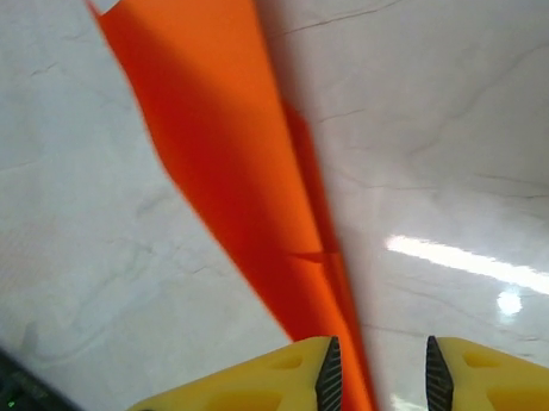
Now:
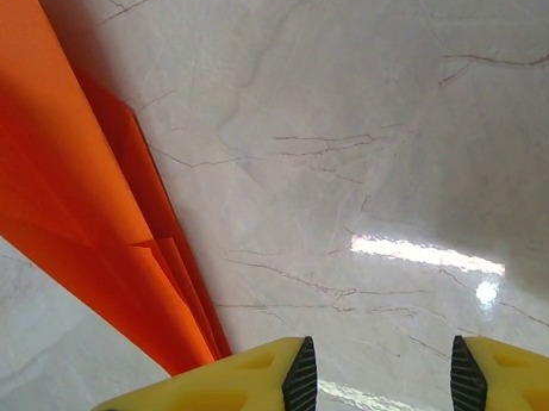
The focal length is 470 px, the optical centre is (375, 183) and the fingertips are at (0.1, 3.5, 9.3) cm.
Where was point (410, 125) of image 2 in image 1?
out of view
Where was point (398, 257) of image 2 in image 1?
out of view
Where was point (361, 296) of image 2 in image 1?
[545, 344]
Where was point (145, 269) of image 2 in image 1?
[306, 281]
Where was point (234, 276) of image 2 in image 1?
[392, 301]
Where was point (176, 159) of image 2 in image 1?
[350, 177]
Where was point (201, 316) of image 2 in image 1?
[354, 333]
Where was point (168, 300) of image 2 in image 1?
[325, 314]
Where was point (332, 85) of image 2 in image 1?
out of view
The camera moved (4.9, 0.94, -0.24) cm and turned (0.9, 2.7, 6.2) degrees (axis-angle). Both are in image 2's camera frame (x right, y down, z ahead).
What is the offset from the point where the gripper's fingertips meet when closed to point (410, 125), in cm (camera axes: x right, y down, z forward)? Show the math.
In image 1: out of view, so can't triangulate
Depth ~ 10.9 cm
Right of the camera = (x - centre x) * depth / focal length = (410 - 375) * 10.9 / 470 = 0.8 cm
Down from the camera = (y - centre y) * depth / focal length = (125 - 183) * 10.9 / 470 = -1.3 cm
Offset = (right, down, depth) - fingertips = (0.8, -1.3, 10.9) - (0.1, 3.5, 9.3) = (0.7, -4.8, 1.6) cm
Between the fingers? no
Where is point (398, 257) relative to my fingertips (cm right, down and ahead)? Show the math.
In image 1: out of view, so can't triangulate
Depth ~ 12.1 cm
Right of the camera = (x - centre x) * depth / focal length = (398 - 375) * 12.1 / 470 = 0.6 cm
Down from the camera = (y - centre y) * depth / focal length = (257 - 183) * 12.1 / 470 = 1.9 cm
Offset = (right, down, depth) - fingertips = (0.6, 1.9, 12.1) - (0.1, 3.5, 9.3) = (0.5, -1.6, 2.8) cm
Between the fingers? no
